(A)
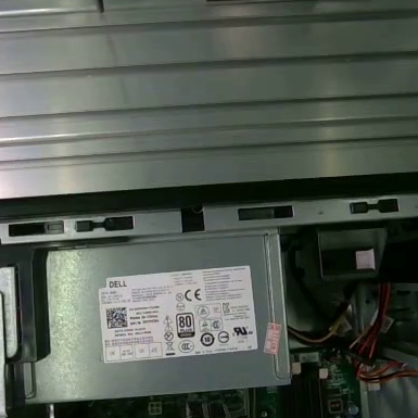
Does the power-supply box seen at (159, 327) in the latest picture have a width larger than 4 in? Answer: no
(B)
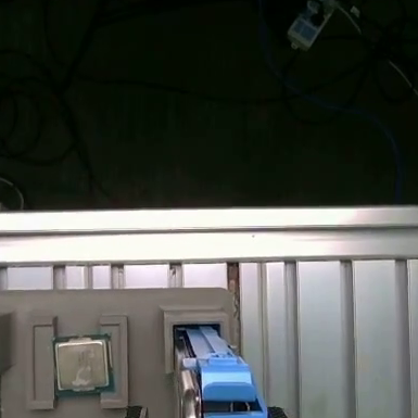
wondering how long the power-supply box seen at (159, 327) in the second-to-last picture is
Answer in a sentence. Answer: The true length of the power-supply box seen at (159, 327) in the second-to-last picture, not its pixel size, is 4.6 in.
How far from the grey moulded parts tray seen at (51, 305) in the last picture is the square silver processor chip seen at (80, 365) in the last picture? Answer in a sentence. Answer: distance from the square silver processor chip seen at (80, 365) in the last picture to the grey moulded parts tray seen at (51, 305) in the last picture is roughly 1.7 in
